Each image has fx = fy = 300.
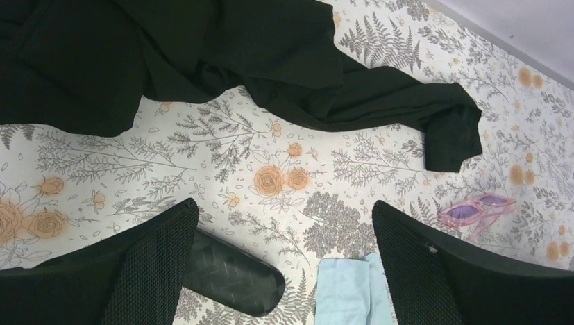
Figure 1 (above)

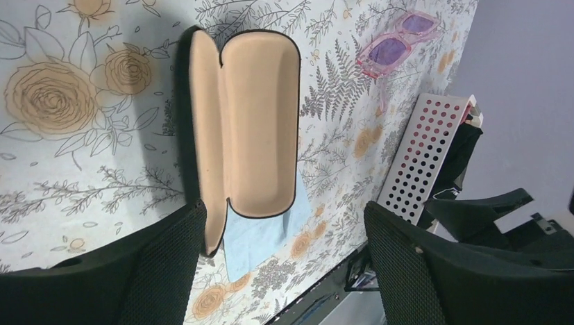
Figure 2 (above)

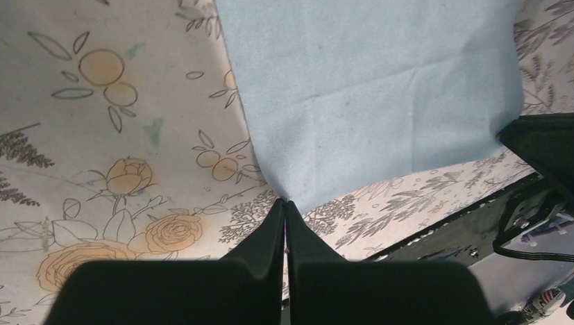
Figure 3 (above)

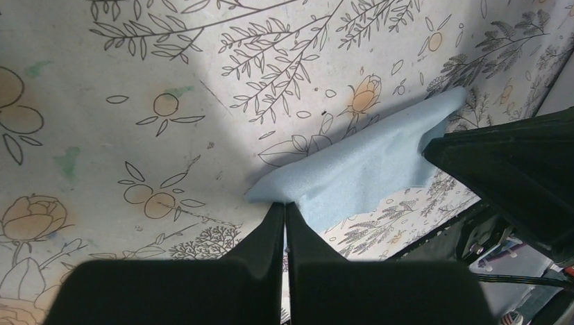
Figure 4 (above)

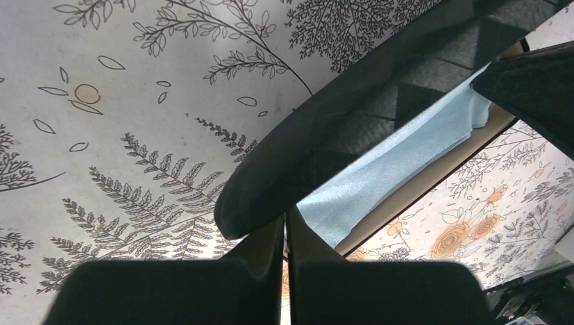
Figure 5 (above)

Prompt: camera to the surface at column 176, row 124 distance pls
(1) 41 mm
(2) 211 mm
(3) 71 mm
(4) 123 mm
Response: 4

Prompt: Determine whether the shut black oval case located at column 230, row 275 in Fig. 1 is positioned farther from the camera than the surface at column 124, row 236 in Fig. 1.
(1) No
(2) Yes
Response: 2

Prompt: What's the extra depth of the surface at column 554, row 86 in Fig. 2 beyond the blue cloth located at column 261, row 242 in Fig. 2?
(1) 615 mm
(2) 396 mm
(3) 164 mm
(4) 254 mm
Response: 4

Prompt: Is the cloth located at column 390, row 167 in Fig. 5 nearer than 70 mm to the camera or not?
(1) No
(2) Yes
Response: 1

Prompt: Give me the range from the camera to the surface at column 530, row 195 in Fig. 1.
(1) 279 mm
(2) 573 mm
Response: 2

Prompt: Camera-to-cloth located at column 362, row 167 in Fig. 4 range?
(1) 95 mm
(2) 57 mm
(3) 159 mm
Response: 3

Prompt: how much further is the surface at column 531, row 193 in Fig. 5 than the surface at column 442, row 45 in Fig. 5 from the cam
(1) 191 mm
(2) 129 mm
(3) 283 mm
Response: 1

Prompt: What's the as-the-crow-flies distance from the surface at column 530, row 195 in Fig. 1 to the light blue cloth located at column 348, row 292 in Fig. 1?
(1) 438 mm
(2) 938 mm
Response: 1

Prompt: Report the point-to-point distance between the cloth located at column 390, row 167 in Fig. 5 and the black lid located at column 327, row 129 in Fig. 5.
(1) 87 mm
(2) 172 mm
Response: 1

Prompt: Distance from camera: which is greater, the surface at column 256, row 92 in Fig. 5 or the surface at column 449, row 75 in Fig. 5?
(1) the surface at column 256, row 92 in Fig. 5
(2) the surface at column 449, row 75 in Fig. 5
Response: 1

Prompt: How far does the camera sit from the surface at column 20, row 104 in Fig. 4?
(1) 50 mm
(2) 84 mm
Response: 2

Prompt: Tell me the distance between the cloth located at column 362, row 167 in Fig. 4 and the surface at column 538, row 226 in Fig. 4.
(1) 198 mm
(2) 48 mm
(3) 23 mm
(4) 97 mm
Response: 4

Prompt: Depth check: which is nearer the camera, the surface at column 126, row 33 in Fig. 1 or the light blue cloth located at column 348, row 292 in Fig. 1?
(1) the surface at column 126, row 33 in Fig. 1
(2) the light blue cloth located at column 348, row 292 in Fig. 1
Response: 1

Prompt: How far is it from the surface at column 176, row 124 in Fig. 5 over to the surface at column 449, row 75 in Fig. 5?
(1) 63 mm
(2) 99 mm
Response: 2

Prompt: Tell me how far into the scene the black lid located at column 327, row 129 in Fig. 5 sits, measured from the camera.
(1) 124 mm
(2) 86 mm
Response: 2

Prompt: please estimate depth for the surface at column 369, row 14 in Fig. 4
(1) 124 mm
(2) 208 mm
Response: 1

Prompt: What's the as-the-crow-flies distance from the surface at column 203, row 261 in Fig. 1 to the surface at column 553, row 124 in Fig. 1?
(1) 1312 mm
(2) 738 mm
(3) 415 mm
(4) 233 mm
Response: 2

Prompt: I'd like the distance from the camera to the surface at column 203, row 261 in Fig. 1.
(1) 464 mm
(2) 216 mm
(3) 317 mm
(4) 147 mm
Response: 3

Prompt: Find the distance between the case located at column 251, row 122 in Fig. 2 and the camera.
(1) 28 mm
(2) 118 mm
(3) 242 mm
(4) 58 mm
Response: 3

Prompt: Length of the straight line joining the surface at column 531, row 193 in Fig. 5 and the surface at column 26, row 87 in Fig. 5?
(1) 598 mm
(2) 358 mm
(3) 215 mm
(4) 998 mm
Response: 2

